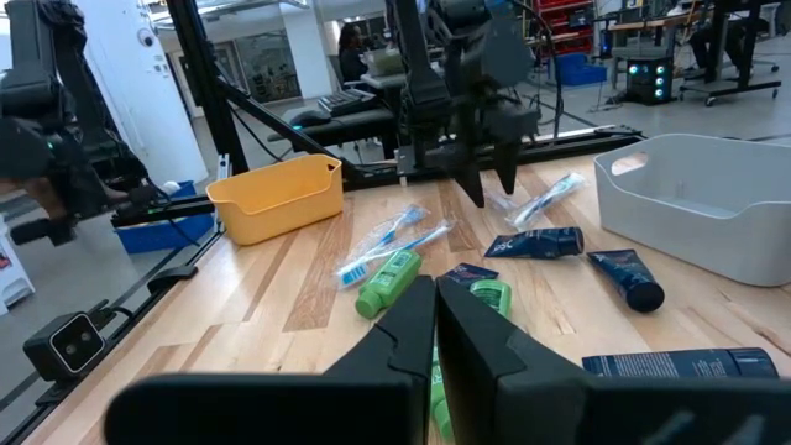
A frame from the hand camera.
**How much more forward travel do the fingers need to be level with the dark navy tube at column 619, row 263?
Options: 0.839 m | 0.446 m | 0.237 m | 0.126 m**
0.237 m

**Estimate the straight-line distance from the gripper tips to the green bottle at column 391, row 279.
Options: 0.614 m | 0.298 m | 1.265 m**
0.298 m

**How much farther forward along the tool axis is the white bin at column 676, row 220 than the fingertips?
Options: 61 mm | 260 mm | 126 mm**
260 mm

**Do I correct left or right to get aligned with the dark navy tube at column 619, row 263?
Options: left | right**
right

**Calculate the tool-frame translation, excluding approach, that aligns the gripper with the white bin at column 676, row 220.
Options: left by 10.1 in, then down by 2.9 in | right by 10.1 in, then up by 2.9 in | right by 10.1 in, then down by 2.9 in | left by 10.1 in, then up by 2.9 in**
right by 10.1 in, then down by 2.9 in

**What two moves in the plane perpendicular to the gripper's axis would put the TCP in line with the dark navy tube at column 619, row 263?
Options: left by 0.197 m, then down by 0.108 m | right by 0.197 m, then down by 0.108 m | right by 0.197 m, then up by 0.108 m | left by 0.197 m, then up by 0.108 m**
right by 0.197 m, then down by 0.108 m

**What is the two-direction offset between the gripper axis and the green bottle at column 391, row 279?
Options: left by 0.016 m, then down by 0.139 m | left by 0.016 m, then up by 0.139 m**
left by 0.016 m, then down by 0.139 m

